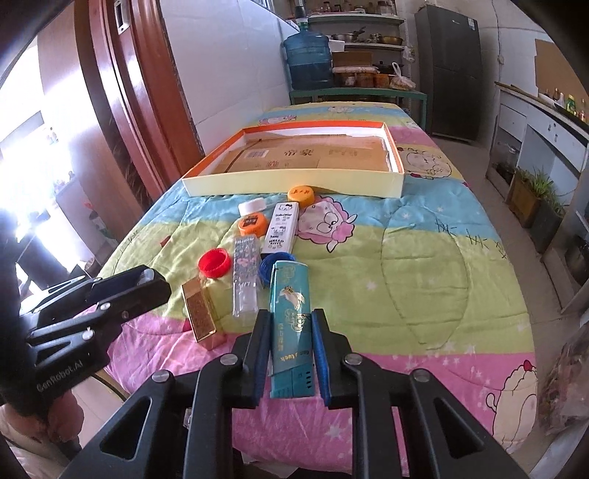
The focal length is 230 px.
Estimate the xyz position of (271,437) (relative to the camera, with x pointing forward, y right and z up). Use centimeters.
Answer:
(10.4, -1.3, -10.8)

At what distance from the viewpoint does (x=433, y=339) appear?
12.9 cm

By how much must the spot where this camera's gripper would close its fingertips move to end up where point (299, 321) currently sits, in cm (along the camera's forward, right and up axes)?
(-0.9, 0.3, 0.2)

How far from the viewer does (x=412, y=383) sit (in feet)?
0.20

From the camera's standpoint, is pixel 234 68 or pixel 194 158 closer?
pixel 194 158

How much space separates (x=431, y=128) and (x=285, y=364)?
2.48m

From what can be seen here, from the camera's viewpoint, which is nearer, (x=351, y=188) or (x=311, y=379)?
(x=311, y=379)

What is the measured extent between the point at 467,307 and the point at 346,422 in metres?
0.12

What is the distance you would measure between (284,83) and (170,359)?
1.32m

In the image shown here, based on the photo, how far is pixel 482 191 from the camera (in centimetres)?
106.0

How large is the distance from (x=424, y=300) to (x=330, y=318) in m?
0.07

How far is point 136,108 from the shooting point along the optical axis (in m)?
0.29

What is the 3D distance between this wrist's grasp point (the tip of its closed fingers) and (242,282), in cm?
5.9

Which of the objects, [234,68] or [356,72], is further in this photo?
[356,72]

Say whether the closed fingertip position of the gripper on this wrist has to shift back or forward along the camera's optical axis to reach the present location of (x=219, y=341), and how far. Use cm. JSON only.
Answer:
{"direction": "forward", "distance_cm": 2.3}

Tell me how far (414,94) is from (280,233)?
1.34 m

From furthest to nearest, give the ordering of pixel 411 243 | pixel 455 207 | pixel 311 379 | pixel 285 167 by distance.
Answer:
1. pixel 285 167
2. pixel 455 207
3. pixel 411 243
4. pixel 311 379

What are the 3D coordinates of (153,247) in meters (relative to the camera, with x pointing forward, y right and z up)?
(0.248, -0.176, 0.013)

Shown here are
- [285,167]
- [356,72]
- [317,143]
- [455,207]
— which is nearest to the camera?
[455,207]

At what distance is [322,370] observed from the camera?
0.254 ft

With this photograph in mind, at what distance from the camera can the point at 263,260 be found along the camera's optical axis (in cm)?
18.8

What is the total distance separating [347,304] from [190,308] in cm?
12.0

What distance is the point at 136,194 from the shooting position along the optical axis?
1.608 feet

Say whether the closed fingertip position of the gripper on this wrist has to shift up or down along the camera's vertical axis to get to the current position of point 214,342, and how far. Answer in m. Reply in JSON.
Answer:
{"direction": "down", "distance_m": 0.025}

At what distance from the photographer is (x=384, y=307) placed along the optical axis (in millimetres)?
153

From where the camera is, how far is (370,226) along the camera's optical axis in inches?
8.37

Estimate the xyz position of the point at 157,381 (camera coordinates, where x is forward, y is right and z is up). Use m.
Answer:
(0.061, -0.048, -0.044)
